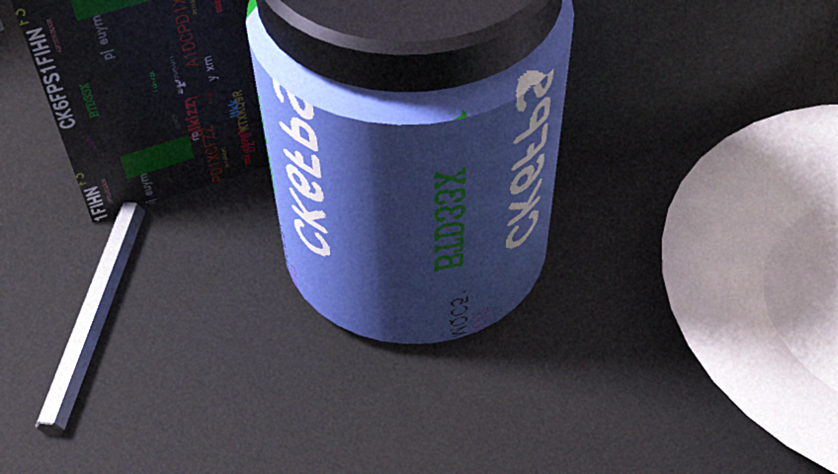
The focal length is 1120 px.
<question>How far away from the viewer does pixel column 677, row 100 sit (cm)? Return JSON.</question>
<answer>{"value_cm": 36.2}</answer>
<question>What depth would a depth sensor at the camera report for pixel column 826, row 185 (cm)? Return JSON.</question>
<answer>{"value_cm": 35.8}</answer>
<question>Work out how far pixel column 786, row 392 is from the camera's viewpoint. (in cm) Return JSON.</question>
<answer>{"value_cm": 30.4}</answer>
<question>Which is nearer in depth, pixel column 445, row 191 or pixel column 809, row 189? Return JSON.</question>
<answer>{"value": "pixel column 445, row 191"}</answer>
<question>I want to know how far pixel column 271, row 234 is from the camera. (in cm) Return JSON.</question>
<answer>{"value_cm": 35.7}</answer>
